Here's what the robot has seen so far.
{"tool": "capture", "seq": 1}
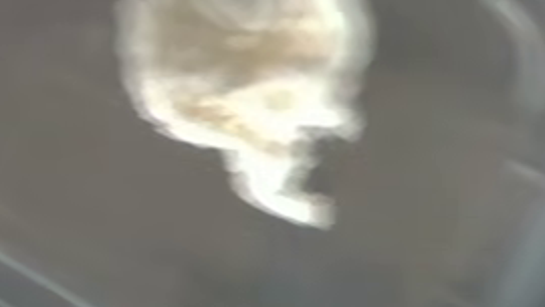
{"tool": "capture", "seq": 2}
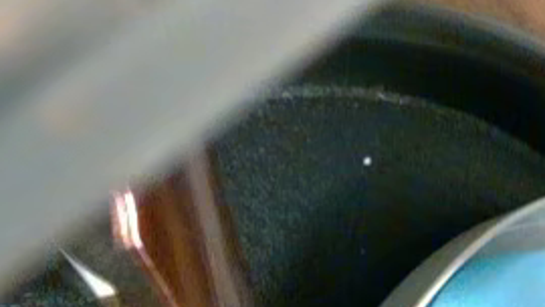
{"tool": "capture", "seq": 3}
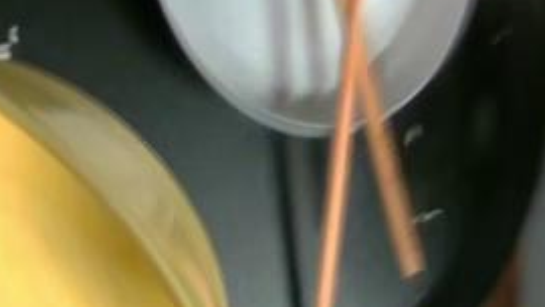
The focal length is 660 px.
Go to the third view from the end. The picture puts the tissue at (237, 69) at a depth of 21.6 cm.
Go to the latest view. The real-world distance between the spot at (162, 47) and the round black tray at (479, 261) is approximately 23.8 cm.
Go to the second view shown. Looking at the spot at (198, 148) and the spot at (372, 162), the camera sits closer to the spot at (198, 148).
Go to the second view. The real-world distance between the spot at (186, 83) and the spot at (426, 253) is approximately 7.8 cm.
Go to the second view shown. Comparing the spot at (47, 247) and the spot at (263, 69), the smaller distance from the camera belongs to the spot at (47, 247).
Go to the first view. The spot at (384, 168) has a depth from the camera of 21.9 cm.
